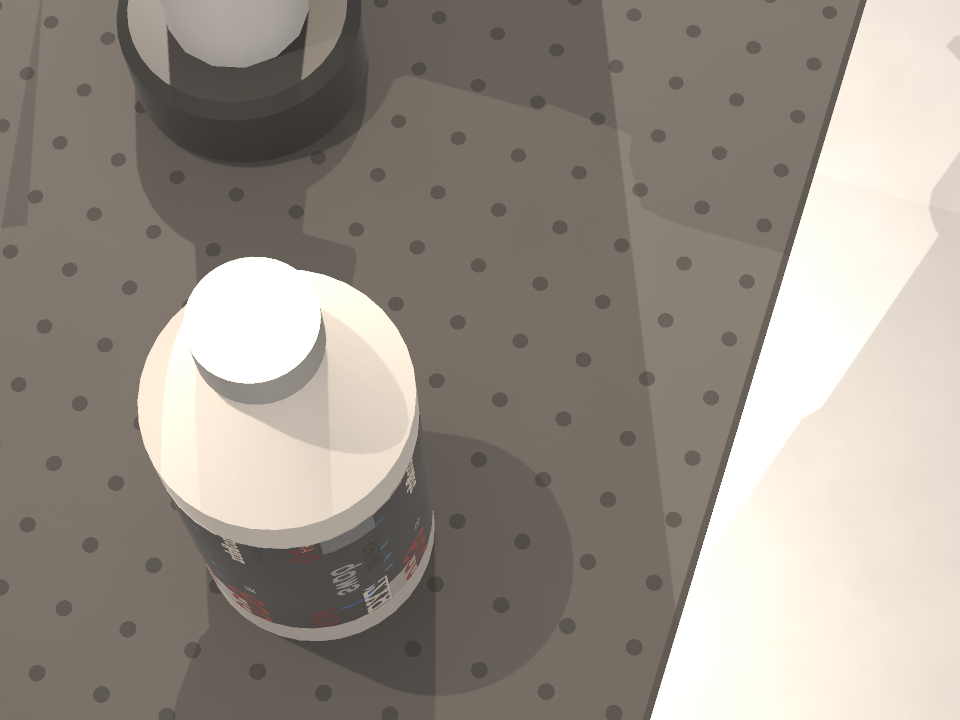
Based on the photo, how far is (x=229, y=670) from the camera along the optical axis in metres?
0.565

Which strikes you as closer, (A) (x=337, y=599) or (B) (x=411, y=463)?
(B) (x=411, y=463)

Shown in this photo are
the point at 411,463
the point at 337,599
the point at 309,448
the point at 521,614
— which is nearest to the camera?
the point at 309,448

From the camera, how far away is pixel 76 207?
62.0 cm

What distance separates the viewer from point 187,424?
461 mm

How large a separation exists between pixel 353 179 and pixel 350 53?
41mm

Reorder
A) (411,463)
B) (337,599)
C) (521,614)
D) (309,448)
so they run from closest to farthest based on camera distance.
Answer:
(309,448)
(411,463)
(337,599)
(521,614)

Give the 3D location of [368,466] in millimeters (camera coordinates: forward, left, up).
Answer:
(468, 26, -25)

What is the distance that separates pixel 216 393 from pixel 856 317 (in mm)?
998

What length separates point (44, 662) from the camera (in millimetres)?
567

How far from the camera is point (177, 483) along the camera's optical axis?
0.470 meters

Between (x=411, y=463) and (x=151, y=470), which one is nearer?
(x=411, y=463)

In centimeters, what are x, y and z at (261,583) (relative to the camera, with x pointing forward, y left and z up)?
(51.5, 5.6, -5.7)

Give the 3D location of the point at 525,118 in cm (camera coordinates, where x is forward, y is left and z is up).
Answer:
(62.9, -1.4, 7.6)

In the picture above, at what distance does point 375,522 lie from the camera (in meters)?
0.492

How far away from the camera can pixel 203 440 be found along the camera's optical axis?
1.505ft

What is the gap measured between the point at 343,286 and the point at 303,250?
12.9cm

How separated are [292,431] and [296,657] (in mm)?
133

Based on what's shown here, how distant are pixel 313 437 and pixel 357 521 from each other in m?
0.035

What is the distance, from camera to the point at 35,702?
22.17 inches

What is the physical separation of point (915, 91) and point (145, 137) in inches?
37.00

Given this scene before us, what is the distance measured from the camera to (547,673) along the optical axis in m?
0.563

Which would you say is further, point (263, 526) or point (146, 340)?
point (146, 340)
